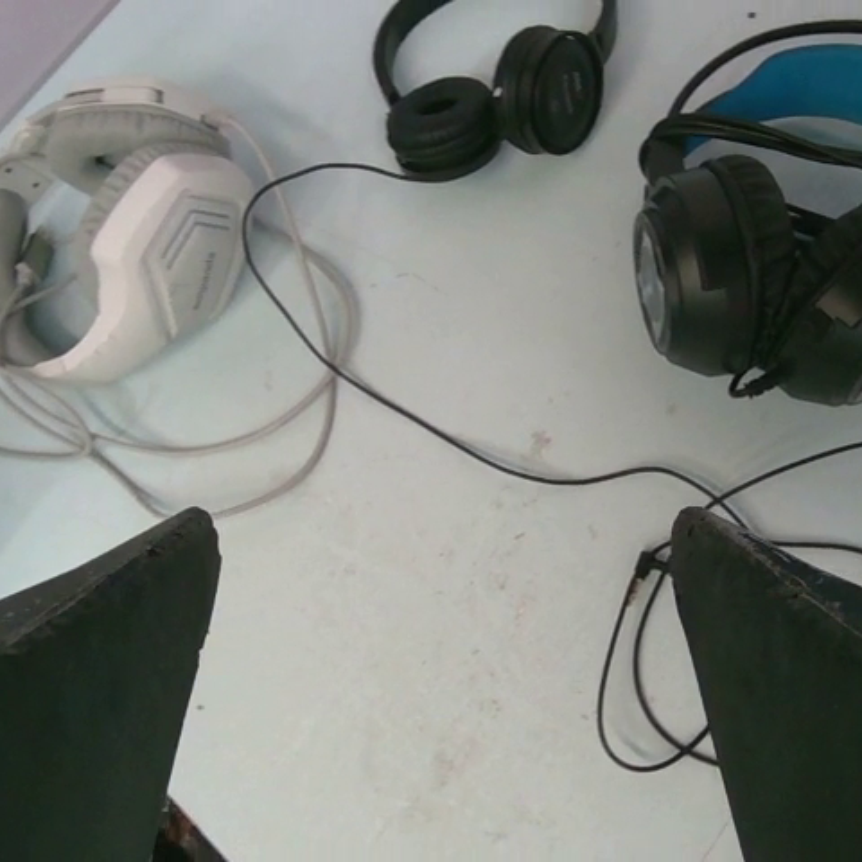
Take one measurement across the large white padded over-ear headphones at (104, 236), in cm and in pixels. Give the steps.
Physical span ≈ 16.6 cm
Edges: (30, 116), (169, 341)
Span in the image = √((169 − 30)² + (341 − 116)²) = 264 px
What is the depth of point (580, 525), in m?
0.399
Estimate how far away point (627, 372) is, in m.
0.420
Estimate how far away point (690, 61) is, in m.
0.474
